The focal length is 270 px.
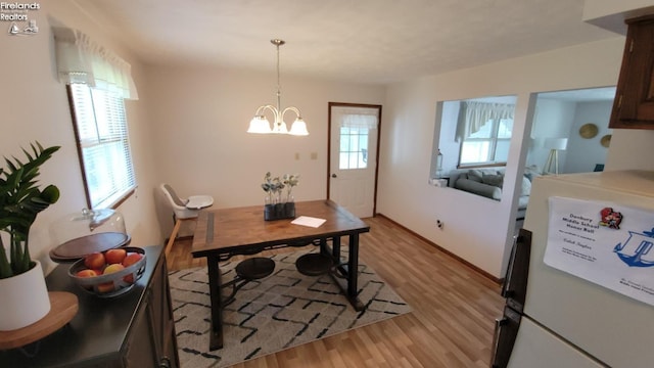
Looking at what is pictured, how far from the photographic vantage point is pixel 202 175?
385cm

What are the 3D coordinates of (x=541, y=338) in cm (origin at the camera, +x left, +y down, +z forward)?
(-82, 59, 102)

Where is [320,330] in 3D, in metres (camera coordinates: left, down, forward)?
(0.06, 1.22, 2.22)

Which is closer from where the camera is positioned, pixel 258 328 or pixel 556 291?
pixel 556 291

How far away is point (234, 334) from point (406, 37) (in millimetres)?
2769

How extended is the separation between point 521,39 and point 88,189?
10.8 feet

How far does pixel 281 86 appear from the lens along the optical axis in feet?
13.0

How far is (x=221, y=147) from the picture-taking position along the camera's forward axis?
3854 mm

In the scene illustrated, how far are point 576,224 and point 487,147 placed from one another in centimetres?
496

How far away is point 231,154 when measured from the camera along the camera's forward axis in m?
3.92

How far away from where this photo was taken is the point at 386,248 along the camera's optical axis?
147 inches

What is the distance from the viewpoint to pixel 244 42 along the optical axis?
2367 millimetres

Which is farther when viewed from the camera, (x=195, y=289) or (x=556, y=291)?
(x=195, y=289)

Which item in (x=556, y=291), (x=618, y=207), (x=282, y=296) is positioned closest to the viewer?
(x=618, y=207)

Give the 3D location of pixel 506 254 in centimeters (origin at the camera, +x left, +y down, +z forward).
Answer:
(-192, 75, 286)

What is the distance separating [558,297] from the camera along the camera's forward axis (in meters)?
0.95

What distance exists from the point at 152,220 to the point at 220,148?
127 centimetres

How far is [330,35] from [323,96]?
2151 mm

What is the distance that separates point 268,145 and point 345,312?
104 inches

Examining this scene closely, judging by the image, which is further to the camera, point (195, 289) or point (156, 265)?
point (195, 289)

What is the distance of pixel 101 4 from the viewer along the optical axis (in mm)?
1670

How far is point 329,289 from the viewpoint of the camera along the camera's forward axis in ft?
9.16

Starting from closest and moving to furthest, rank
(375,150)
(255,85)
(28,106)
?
(28,106)
(255,85)
(375,150)
